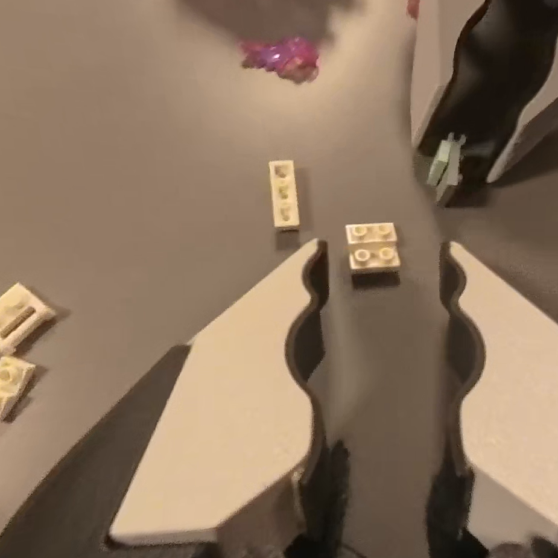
Which object, the grey worktop at <75, 69> or the narrow cream plate at <283, 195>, has more distance to the camera?
A. the grey worktop B. the narrow cream plate
Answer:
A
Does the spot at pixel <263, 548> fall at a range of less than 10 centimetres from the camera?
A. No B. Yes
Answer:
B
For my depth test, please say which of the spot at pixel <482, 539> and the spot at pixel <216, 355> is the farther object.
A. the spot at pixel <216, 355> B. the spot at pixel <482, 539>
Answer:
A
Check whether the spot at pixel <504, 78> lies at a greater depth than the spot at pixel <417, 365>.
A. Yes B. No
Answer:
A
